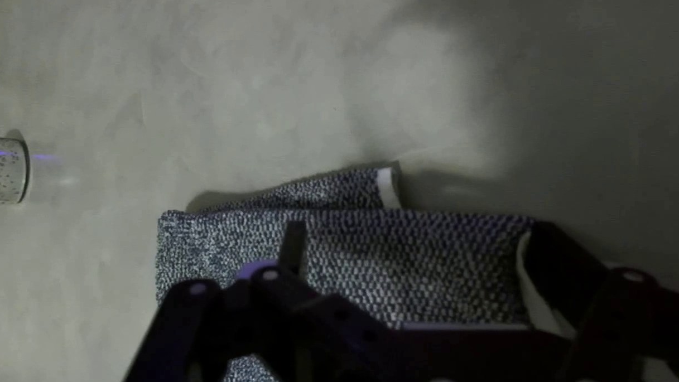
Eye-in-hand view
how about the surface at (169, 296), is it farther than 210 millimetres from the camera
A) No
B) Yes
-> A) No
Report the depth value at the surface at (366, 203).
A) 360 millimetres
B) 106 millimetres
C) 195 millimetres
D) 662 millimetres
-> C) 195 millimetres
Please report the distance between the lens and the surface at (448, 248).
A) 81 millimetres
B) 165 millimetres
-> B) 165 millimetres
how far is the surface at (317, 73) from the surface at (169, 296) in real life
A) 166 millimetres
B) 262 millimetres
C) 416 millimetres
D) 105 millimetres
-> A) 166 millimetres
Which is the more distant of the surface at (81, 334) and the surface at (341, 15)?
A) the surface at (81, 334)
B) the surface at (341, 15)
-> A) the surface at (81, 334)
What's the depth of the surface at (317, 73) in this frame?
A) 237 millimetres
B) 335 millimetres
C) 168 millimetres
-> A) 237 millimetres
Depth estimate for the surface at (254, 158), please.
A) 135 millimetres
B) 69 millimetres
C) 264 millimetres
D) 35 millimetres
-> C) 264 millimetres
